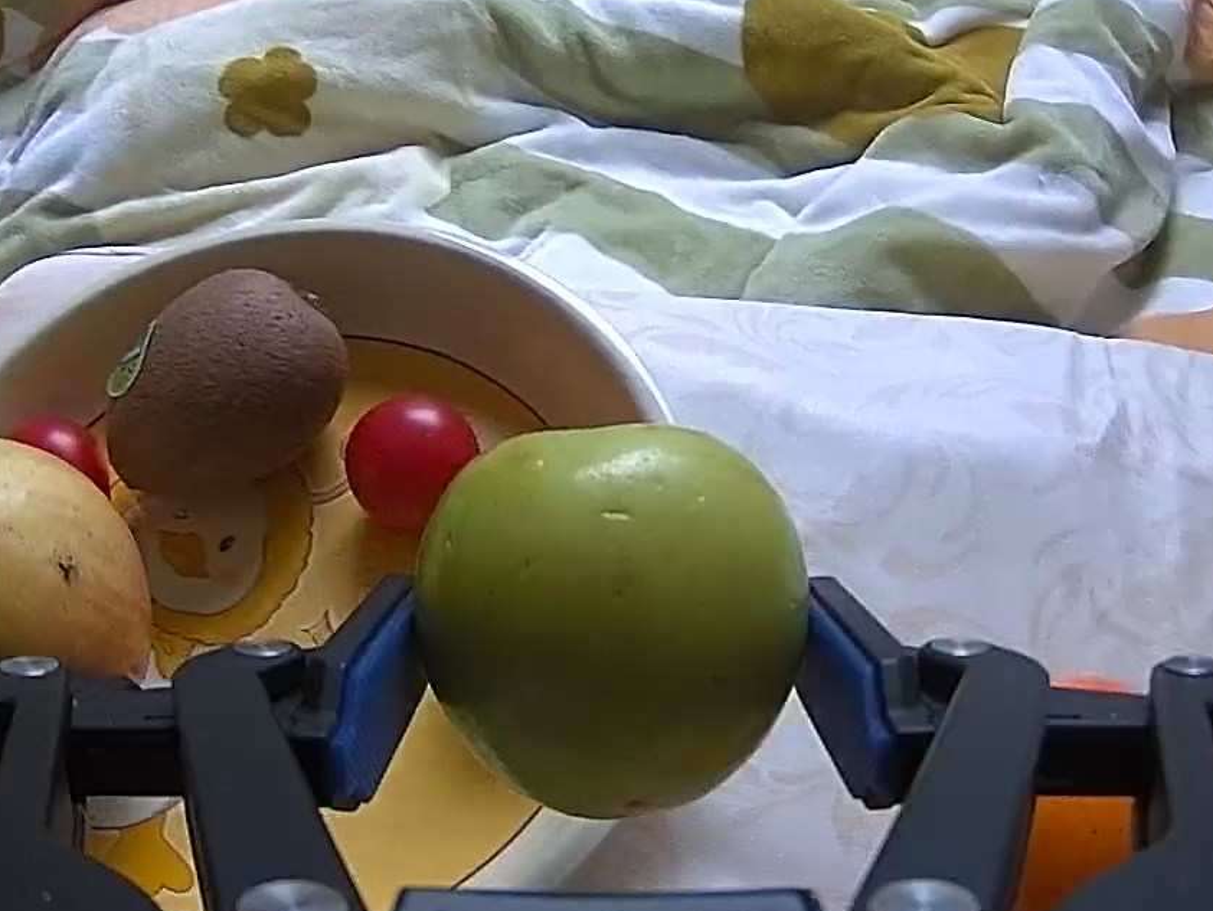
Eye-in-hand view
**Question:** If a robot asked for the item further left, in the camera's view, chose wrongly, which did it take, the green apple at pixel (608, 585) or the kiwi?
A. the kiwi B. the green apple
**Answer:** B. the green apple

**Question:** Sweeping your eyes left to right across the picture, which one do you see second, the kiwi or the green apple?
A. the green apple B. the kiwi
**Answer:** A. the green apple

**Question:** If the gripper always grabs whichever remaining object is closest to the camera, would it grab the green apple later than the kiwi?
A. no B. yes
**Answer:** A. no

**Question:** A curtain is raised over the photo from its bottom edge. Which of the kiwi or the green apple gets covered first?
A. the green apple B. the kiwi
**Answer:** A. the green apple

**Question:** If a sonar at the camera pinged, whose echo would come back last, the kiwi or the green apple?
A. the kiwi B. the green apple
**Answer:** A. the kiwi

